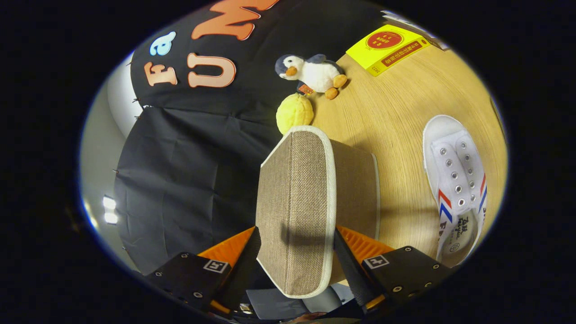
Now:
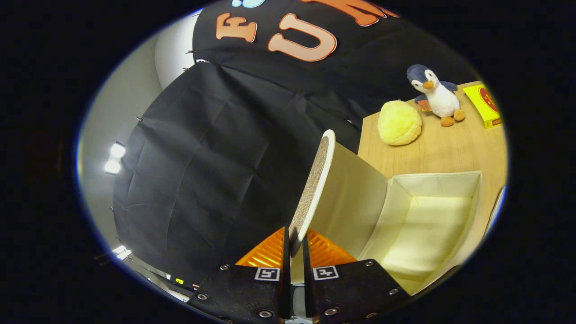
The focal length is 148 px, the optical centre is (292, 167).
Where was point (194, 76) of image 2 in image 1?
[145, 124]
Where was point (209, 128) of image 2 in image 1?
[169, 165]
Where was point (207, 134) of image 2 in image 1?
[169, 170]
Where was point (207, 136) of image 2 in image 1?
[169, 172]
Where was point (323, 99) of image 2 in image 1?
[249, 114]
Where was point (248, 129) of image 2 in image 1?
[198, 158]
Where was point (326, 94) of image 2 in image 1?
[250, 108]
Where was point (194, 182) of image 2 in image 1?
[171, 212]
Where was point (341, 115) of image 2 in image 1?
[270, 123]
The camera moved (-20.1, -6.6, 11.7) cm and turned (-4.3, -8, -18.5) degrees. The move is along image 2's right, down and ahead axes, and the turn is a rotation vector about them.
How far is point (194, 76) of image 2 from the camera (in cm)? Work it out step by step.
In image 1: (145, 124)
Lens distortion: too large to triangulate
Estimated depth ≈ 73.3 cm
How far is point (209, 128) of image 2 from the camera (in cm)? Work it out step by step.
In image 1: (169, 165)
Lens distortion: too large to triangulate
Estimated depth ≈ 76.2 cm
